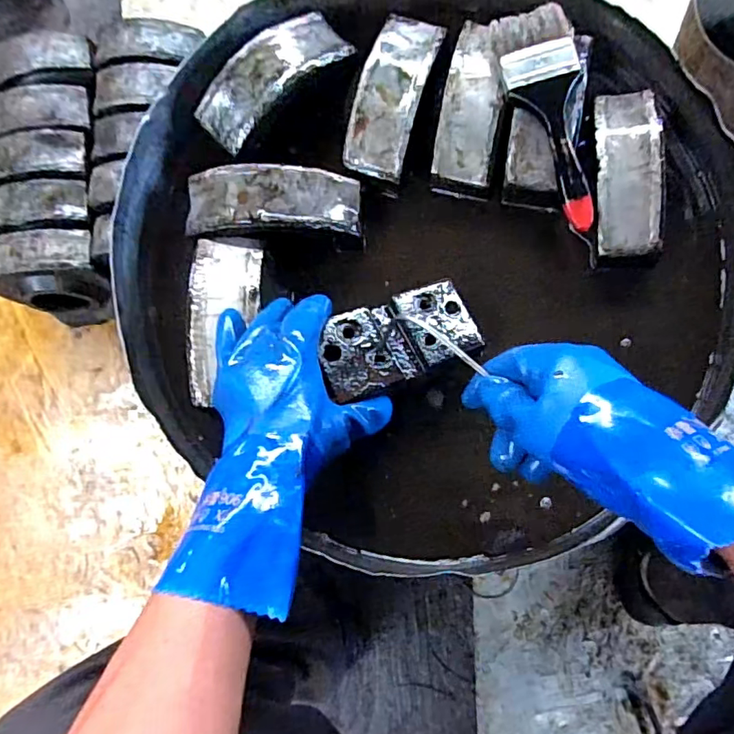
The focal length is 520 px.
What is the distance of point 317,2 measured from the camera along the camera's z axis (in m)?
0.57

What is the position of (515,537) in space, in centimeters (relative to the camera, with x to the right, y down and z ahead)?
(14.0, 16.0, 45.8)

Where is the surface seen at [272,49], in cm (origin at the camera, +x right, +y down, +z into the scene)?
(-7.7, -28.8, 53.5)

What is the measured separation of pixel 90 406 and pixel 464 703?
2.520 feet

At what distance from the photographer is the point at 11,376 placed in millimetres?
991

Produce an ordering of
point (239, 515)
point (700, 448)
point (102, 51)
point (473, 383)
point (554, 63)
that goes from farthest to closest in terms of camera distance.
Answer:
point (102, 51) > point (554, 63) > point (473, 383) > point (239, 515) > point (700, 448)

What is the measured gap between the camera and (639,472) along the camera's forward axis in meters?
0.25

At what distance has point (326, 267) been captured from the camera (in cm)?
55.1

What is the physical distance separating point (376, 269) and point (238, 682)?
0.39 meters

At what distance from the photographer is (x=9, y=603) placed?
910mm

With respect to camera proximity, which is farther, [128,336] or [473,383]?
[128,336]

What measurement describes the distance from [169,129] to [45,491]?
2.175 ft

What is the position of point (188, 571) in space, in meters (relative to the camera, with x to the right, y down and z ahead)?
(-0.107, 0.130, 0.343)

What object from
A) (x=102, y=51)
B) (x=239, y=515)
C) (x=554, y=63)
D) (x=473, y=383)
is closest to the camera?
(x=239, y=515)

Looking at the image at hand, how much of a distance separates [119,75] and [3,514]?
698 millimetres

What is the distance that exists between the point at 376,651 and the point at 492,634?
0.581 feet

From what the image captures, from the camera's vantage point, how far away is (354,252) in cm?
54.7

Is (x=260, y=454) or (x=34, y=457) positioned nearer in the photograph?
(x=260, y=454)

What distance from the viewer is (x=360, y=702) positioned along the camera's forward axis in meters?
0.76

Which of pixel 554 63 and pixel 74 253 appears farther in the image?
pixel 74 253

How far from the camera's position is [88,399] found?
3.185 ft

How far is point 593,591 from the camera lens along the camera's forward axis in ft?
2.36

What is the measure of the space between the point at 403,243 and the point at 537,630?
23.09 inches
